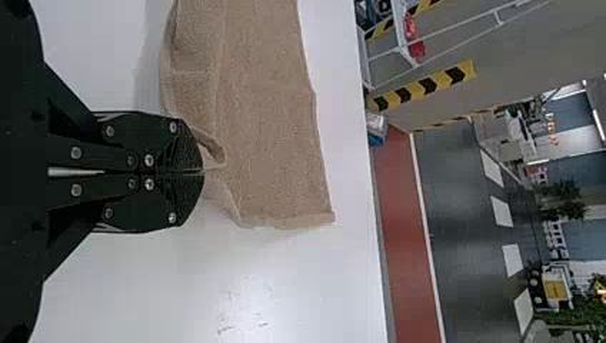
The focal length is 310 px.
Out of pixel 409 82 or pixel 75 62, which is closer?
pixel 75 62

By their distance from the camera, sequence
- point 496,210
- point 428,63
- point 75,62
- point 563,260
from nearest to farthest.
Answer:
1. point 75,62
2. point 428,63
3. point 496,210
4. point 563,260

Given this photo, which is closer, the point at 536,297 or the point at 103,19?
the point at 103,19

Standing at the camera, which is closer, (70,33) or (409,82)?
(70,33)

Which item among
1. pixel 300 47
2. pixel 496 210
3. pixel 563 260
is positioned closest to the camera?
pixel 300 47

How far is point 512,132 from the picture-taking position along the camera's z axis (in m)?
6.822

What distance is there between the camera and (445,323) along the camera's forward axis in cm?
282.0

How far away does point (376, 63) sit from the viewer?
2527mm

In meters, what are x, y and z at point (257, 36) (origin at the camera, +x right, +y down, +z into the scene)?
(-0.068, -0.183, 0.423)

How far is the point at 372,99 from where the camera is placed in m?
2.487

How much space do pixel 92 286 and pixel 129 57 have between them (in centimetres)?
19.8

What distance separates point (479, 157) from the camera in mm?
5887

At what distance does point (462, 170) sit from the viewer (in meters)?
4.602

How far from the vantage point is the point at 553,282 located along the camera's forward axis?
6.775 meters

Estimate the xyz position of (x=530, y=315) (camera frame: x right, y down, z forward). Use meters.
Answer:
(4.706, 3.058, 6.476)

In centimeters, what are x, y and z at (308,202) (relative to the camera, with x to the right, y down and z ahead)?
(0.0, 4.3, 42.2)

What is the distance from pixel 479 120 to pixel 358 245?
22.730ft

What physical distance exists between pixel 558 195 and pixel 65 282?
1459.2 cm

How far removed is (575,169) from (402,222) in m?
12.131

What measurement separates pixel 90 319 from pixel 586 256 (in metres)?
15.268

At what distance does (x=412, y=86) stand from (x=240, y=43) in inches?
83.79

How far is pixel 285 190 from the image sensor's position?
396 mm

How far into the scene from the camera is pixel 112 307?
0.756 ft
